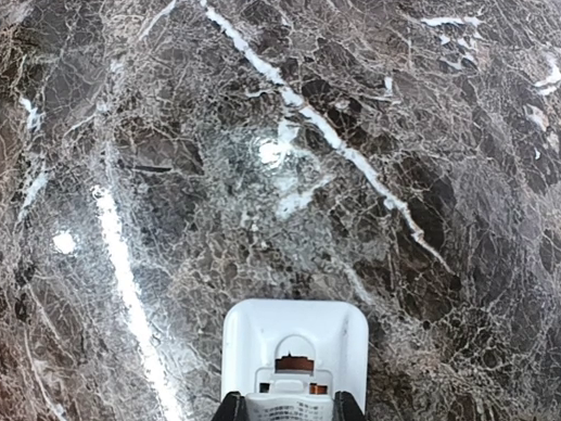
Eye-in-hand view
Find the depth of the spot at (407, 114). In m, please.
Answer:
0.157 m
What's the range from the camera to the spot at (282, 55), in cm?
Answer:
16.8 cm
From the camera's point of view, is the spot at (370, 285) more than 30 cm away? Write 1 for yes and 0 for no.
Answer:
0
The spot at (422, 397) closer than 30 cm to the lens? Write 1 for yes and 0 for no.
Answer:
1
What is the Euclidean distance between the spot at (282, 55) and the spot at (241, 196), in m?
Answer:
0.073 m
